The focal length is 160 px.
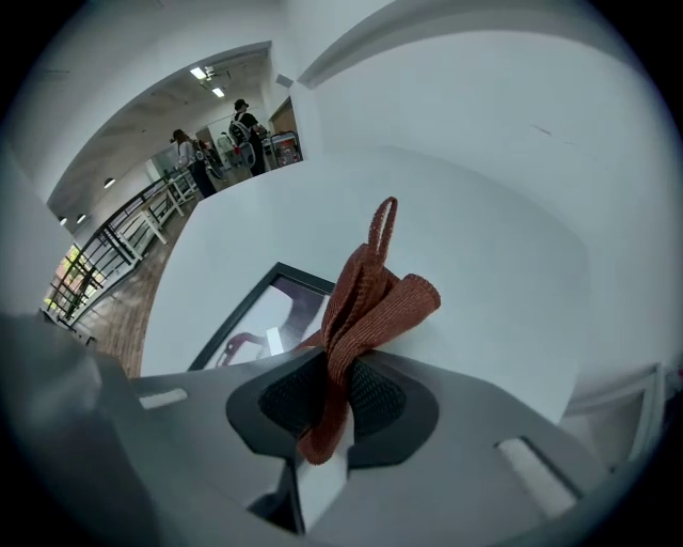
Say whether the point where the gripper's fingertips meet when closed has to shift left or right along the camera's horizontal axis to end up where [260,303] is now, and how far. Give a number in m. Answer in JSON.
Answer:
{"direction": "left", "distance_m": 0.088}

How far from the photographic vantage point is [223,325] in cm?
16.4

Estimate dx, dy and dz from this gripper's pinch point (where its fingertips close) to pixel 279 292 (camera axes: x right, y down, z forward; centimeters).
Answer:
(-6.7, -2.6, 7.8)

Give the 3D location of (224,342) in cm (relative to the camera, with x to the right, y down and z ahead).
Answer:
(-13.0, 8.2, 14.9)

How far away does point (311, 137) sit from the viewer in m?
1.678

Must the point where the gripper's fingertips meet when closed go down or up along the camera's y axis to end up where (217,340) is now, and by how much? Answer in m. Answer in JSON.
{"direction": "down", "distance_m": 0.029}

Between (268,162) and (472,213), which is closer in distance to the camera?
(472,213)

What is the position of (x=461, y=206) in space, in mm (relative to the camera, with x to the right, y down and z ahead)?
(266, -138, 293)

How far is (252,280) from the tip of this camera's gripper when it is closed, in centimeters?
15.6

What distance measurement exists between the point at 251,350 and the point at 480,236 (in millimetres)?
377

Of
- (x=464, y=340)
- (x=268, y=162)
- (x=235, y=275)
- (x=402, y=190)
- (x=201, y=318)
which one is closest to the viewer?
(x=464, y=340)

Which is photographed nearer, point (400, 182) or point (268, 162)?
point (400, 182)

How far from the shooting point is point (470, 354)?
0.126m

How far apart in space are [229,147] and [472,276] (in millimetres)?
6653

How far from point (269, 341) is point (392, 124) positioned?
111.8 cm

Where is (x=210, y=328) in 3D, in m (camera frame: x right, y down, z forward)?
(-0.163, 0.074, 0.163)

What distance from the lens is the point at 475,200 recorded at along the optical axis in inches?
12.40

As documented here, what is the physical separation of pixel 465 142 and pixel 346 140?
1120 millimetres

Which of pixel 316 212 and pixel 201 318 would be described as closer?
pixel 201 318

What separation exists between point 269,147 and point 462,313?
365.9cm

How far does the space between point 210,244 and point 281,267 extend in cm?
22.0

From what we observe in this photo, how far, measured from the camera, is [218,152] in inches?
152.84

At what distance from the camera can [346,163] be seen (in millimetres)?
521

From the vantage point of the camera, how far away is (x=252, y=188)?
477mm

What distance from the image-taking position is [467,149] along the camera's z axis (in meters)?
0.441

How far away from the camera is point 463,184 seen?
1.236ft

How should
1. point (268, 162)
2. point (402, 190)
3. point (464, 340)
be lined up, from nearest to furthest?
point (464, 340), point (402, 190), point (268, 162)
